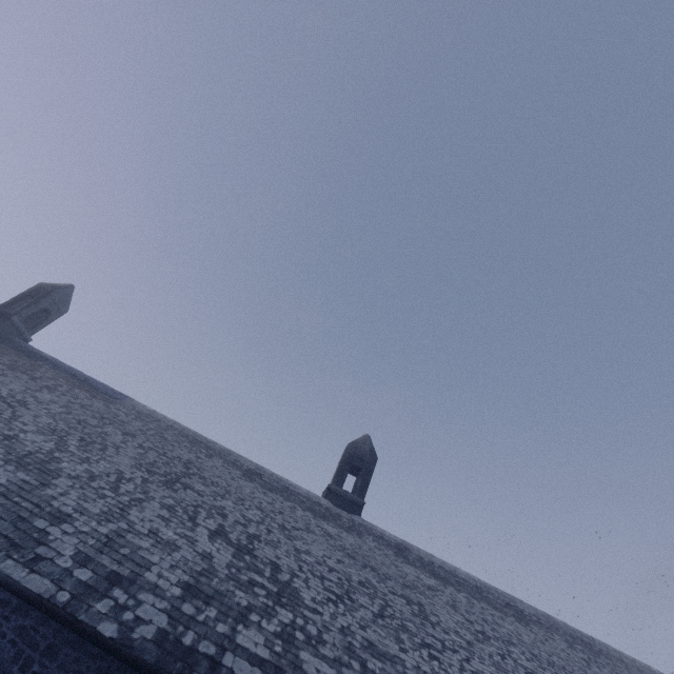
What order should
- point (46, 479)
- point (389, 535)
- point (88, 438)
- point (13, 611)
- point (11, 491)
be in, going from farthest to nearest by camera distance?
point (389, 535), point (88, 438), point (46, 479), point (11, 491), point (13, 611)

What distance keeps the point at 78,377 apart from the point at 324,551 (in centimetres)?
1376

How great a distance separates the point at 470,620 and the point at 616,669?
6.50m

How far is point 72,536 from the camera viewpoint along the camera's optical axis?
8094 millimetres

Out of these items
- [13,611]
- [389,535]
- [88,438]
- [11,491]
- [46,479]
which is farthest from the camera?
[389,535]

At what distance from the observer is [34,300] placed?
17688 mm

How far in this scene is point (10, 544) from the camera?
7.29 m

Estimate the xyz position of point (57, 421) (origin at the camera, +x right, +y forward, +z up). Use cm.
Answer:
(-996, 1200, -302)

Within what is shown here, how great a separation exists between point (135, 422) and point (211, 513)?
19.7 ft

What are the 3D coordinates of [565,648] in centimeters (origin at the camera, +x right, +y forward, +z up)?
(853, 1260, -1164)

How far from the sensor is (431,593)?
40.5ft

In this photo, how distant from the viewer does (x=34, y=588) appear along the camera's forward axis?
263 inches

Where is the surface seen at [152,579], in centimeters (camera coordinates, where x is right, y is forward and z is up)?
(-435, 793, -571)

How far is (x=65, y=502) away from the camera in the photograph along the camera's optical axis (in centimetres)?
892

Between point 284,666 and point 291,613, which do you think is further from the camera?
point 291,613

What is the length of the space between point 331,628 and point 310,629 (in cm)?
68

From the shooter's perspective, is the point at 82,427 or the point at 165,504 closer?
the point at 165,504

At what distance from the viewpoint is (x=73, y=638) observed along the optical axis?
6.45 m

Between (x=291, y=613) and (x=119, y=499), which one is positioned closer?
(x=291, y=613)

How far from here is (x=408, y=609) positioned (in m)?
11.0

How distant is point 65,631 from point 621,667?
1880cm

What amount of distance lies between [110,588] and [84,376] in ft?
39.8

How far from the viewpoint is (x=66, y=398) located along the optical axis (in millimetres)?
13766
